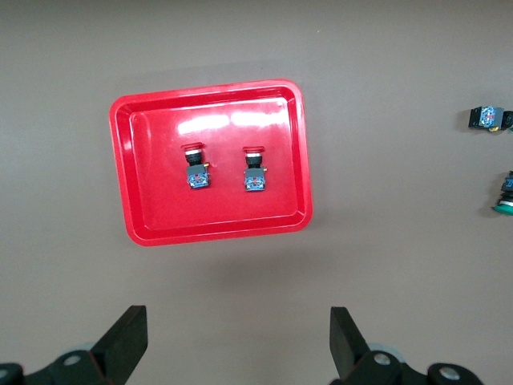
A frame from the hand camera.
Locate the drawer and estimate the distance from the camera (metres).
I don't see any drawer in this image.

